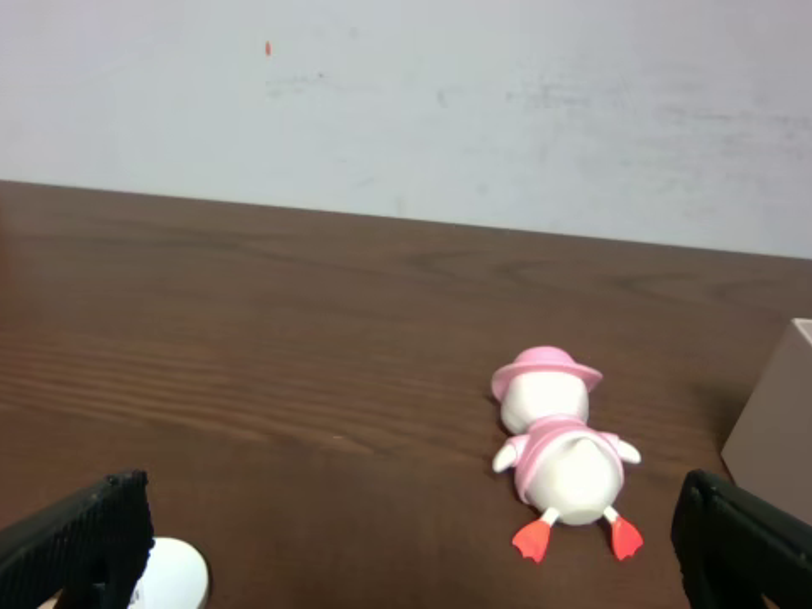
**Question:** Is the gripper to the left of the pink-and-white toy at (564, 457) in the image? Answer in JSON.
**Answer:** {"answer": true}

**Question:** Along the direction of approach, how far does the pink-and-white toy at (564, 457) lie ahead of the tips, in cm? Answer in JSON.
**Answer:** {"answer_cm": 13.9}

